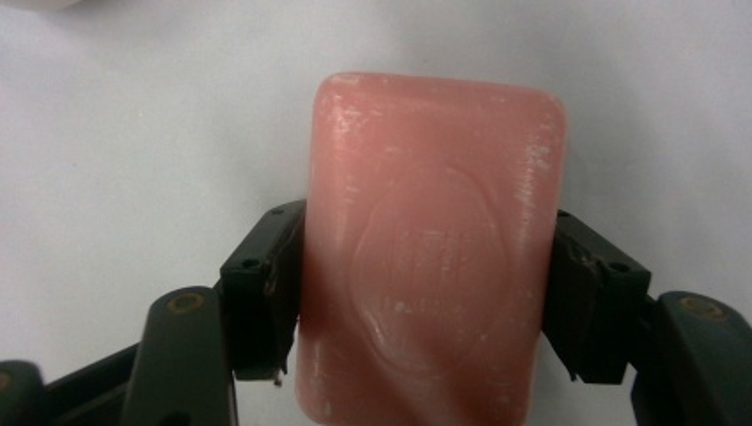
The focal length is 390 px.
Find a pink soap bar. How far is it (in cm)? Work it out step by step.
Position in the image: (437, 149)
Endpoints: (306, 245), (546, 264)
Size in pixels = √((546 − 306)² + (264 − 245)²) = 241 px
Real size ≈ 4.6 cm
Distance = focal length × real size / size in pixels = 390 × 4.6 / 241 = 7.4 cm
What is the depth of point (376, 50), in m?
0.10
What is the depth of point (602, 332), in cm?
6.7
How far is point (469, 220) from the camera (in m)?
0.07
